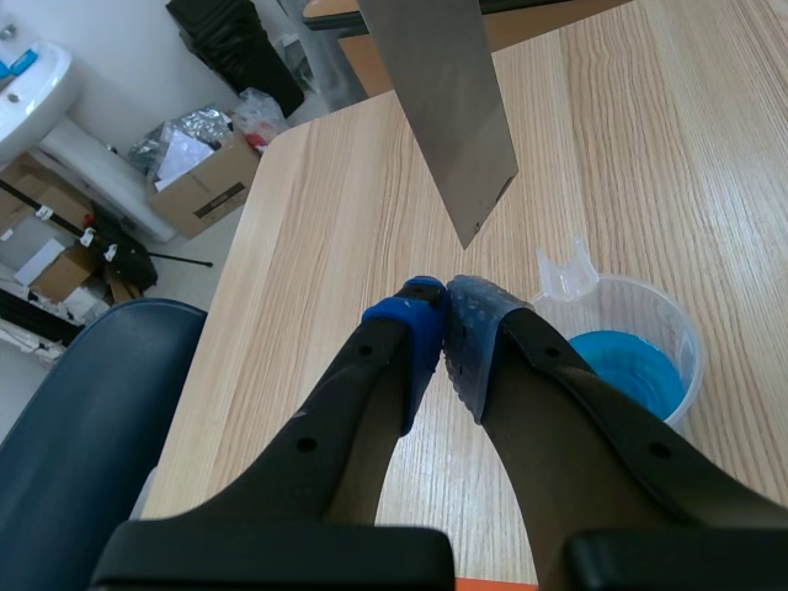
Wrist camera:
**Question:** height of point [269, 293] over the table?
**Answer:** 0.0in

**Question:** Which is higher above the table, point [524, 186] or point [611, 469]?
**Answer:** point [611, 469]

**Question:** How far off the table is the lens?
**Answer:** 12.4in

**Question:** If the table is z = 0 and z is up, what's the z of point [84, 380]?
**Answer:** 2.0in

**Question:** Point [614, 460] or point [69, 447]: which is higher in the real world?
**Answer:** point [614, 460]

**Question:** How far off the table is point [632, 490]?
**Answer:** 9.5in

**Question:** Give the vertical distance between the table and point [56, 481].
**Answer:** 1.1in

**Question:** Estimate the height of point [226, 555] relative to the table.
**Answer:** 10.9in

